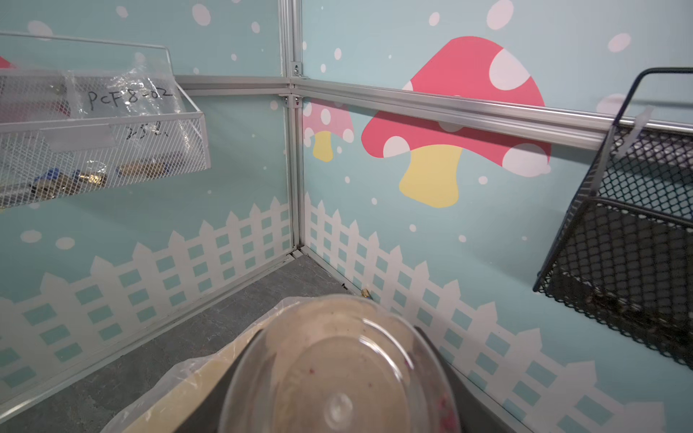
1. distance camera the spot at [563, 357]
A: 34 centimeters
B: 16 centimeters
A
2. how far away is the spot at [577, 347] from the spot at [187, 88]
A: 70 centimeters
B: 7 centimeters
C: 16 centimeters
D: 33 centimeters
A
3. Find out if the spot at [389, 159] is farther than 20 centimeters from the camera
A: Yes
B: No
A
4. From the camera, how far is the spot at [187, 88]?
A: 42 centimeters
B: 20 centimeters
C: 4 centimeters
D: 9 centimeters
A
5. Compute the depth of the spot at [577, 347] in camera coordinates.
A: 33 centimeters
B: 20 centimeters
A
6. Calculate the distance from the spot at [563, 357] to the spot at [389, 159].
A: 65 centimeters
B: 38 centimeters
B
